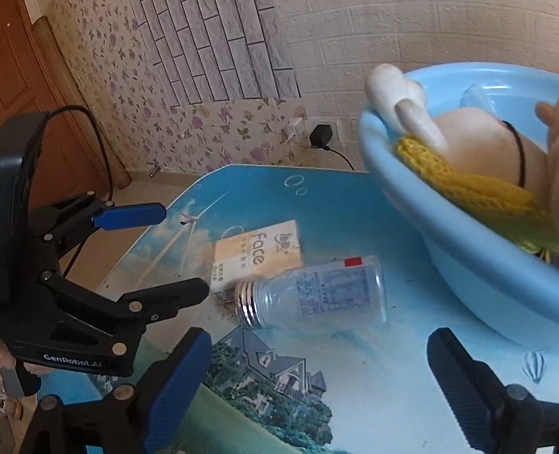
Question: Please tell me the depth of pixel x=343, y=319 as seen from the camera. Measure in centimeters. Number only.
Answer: 15

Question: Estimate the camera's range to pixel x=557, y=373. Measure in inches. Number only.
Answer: 4

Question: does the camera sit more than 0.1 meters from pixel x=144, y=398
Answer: no

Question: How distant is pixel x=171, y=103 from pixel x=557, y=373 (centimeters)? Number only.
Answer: 135

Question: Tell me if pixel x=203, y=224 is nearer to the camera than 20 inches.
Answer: yes

